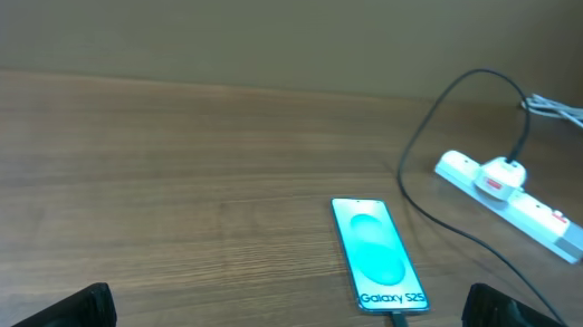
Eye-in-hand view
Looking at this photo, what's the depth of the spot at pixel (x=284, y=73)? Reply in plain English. Maybe 64.5 cm.
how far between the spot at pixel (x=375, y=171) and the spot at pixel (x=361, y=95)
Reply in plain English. It comes to 24.4 cm.
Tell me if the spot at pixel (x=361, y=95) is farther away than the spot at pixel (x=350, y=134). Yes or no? yes
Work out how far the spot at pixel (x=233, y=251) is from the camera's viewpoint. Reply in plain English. 35.1 cm from the camera.
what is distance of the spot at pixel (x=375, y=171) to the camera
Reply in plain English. The camera is 51.0 cm from the spot at pixel (x=375, y=171).
